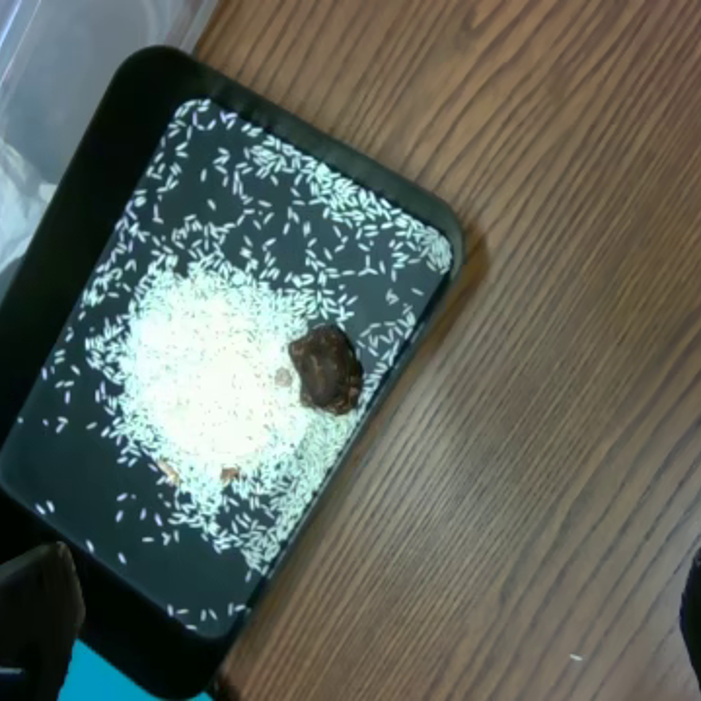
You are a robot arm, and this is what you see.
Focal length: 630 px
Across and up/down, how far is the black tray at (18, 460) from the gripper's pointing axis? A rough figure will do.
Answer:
Left: 8 inches and down: 5 inches
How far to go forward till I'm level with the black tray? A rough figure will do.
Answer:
About 9 inches
